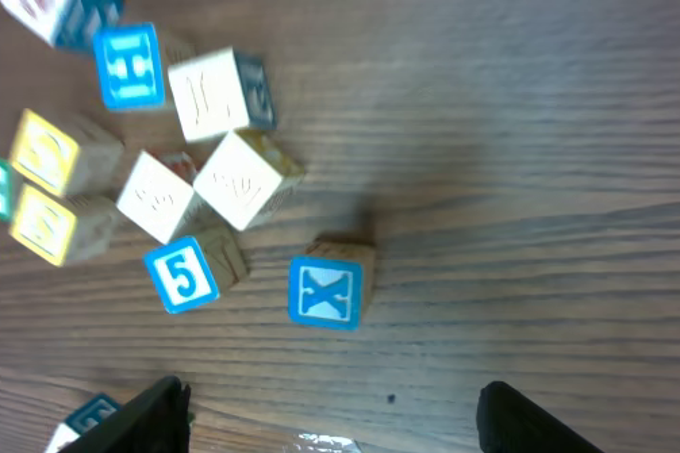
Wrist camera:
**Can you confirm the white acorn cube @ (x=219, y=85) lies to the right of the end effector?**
No

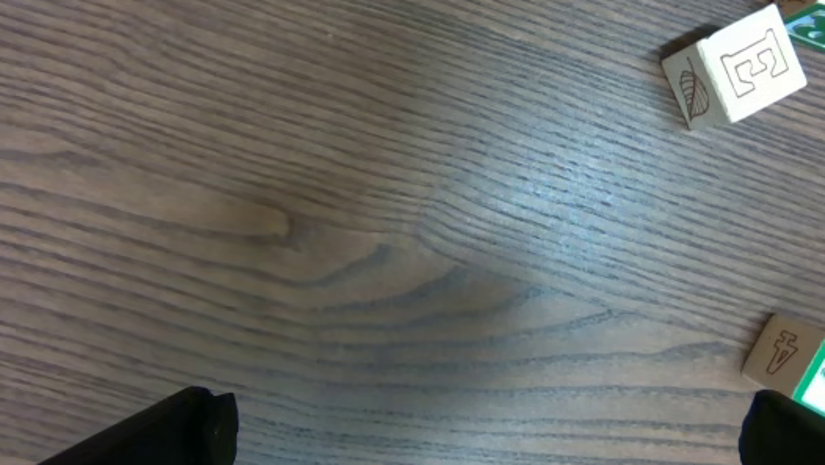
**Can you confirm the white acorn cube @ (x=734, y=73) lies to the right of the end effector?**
Yes

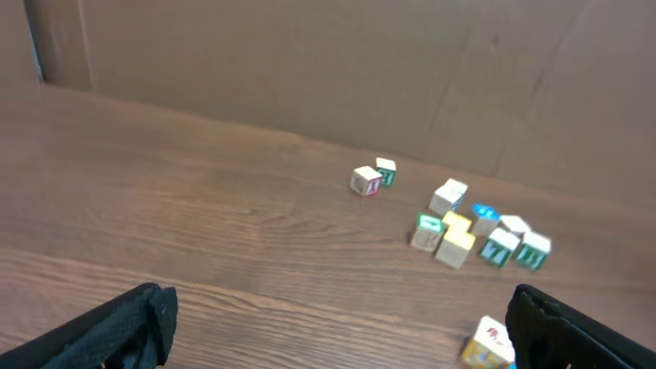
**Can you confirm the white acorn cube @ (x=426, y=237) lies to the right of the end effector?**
Yes

